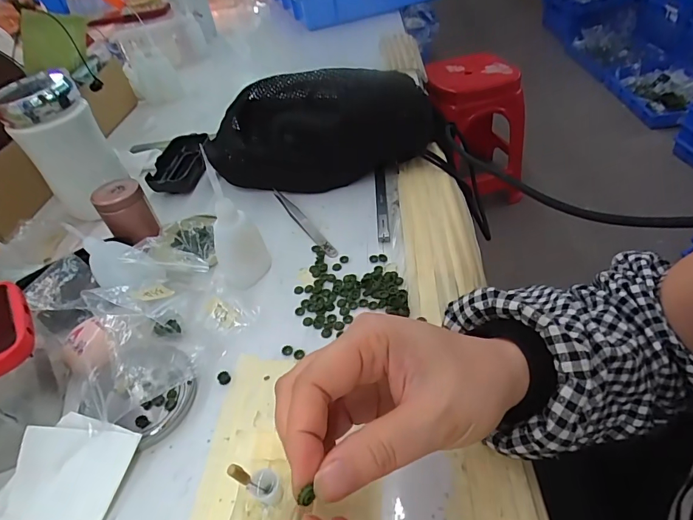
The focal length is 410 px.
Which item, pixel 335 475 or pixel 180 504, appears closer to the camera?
pixel 335 475

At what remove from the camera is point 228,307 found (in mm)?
348

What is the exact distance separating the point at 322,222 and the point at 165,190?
201mm

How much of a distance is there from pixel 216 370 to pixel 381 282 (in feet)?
0.479

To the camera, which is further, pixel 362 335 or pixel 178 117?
pixel 178 117

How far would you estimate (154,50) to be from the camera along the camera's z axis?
68.4 cm

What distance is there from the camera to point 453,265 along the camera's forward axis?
348mm

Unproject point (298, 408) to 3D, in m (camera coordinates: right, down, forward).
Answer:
(-0.019, 0.060, 0.168)

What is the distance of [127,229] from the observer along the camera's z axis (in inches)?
16.00

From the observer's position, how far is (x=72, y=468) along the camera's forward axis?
0.256m

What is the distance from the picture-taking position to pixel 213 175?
49.1cm

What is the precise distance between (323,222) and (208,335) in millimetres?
159

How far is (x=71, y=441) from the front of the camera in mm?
261

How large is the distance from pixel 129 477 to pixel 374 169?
0.358 m

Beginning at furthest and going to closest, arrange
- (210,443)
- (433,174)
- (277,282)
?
(433,174)
(277,282)
(210,443)

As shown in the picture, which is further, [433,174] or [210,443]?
[433,174]

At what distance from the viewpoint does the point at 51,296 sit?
0.343 metres

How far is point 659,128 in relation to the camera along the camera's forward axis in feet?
6.213

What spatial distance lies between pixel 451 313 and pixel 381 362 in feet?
0.357

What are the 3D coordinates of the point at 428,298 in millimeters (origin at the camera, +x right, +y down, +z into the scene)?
(66, 31, 333)

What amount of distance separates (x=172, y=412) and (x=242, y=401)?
1.94 inches

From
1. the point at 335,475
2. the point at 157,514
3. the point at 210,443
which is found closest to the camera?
the point at 335,475

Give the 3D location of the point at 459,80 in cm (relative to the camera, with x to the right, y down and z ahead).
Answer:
(38.9, -62.0, 142.9)
